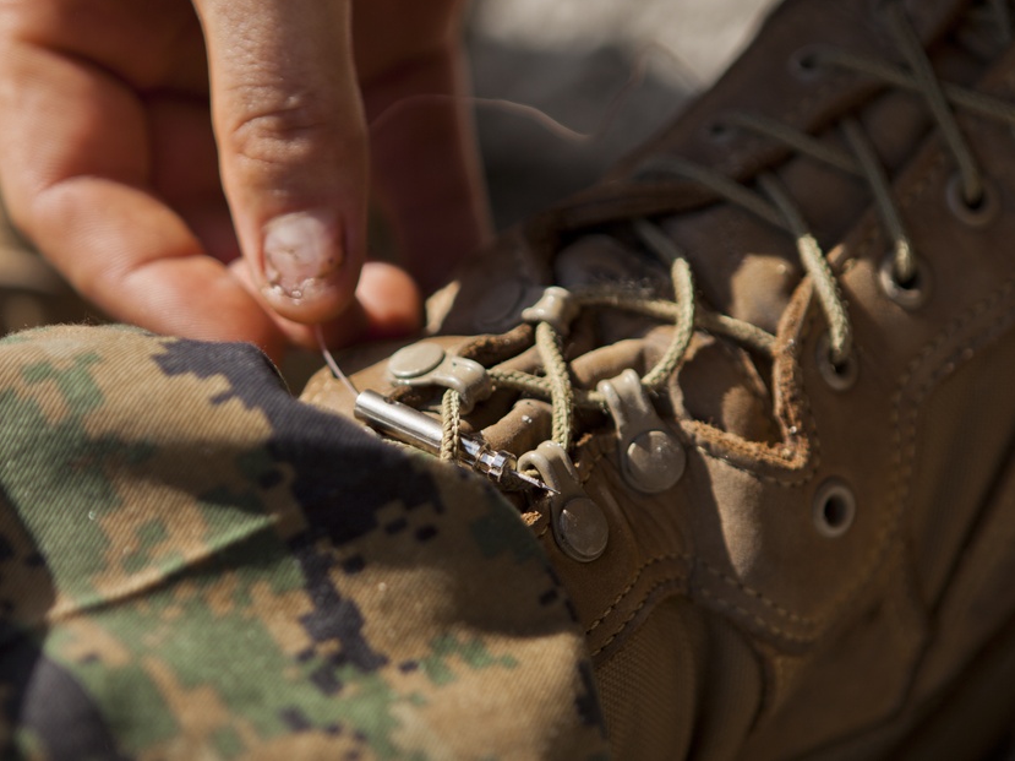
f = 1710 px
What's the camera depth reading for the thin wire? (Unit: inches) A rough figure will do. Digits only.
11
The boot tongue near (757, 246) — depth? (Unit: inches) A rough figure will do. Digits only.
12
